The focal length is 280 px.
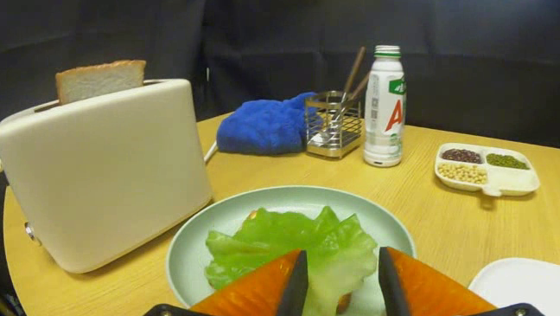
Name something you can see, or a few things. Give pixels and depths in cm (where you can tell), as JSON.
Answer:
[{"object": "divided dish", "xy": [486, 169], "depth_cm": 33.9}, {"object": "green plate", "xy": [192, 247], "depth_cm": 24.7}, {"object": "counter", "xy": [529, 229], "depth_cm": 21.2}, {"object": "wire holder", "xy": [333, 123]}, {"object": "white bottle", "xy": [385, 108], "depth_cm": 38.5}, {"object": "toaster", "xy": [105, 173], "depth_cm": 22.0}]

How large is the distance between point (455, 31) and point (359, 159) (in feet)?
1.29

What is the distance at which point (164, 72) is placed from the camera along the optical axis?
0.97 metres

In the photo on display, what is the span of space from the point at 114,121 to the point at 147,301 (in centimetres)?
17.5

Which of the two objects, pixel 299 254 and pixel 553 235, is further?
pixel 553 235

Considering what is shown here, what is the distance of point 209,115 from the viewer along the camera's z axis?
1143 millimetres

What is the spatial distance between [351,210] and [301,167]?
0.17 meters

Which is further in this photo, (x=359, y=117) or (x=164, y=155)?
(x=359, y=117)

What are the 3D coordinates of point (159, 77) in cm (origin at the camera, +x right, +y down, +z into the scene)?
(-47.2, -32.8, 96.5)

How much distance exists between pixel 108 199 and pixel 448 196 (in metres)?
0.39

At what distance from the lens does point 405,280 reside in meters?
0.10

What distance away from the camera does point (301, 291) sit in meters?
0.12

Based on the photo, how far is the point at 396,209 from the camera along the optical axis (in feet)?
1.02

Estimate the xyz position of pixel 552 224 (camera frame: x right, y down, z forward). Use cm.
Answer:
(30.1, 9.9, 20.3)

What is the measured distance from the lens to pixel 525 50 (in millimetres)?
376

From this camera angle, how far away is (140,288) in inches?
8.25

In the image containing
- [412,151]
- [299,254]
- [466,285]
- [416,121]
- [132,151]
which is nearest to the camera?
[299,254]

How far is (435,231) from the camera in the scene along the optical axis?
0.26m
